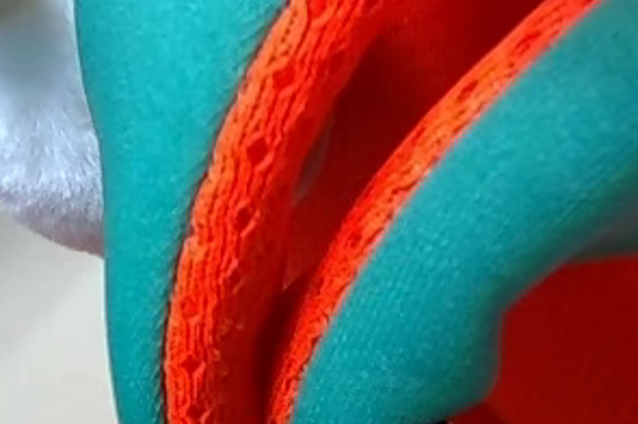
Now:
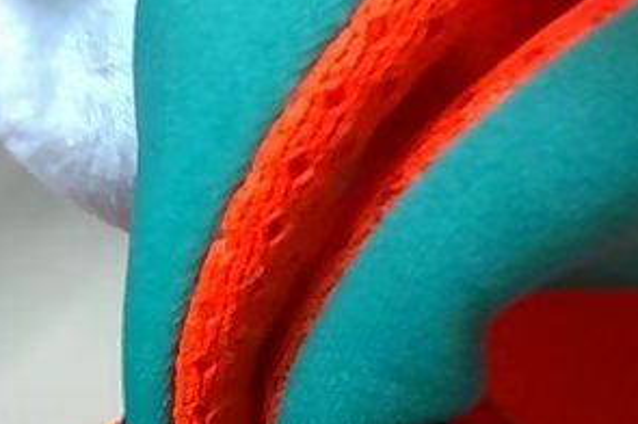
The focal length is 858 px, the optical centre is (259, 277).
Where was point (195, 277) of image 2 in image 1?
moved
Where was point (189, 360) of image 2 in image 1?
moved
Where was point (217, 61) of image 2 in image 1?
moved
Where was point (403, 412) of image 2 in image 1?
on the gripper
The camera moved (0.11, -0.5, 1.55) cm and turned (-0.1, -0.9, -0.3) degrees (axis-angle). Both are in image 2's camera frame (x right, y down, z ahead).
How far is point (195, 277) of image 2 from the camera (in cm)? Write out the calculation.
In image 1: it moved, so can't triangulate
Depth by eye: about 6.2 cm
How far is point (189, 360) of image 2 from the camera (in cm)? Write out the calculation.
In image 1: it moved, so can't triangulate
Depth by eye: about 6.5 cm
